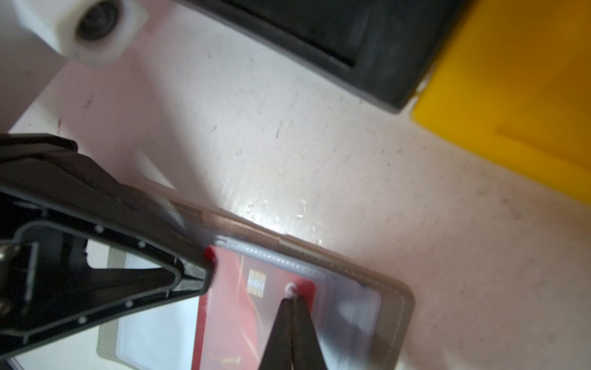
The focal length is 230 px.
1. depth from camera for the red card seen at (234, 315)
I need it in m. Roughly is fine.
0.11
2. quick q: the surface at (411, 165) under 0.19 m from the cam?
Yes.
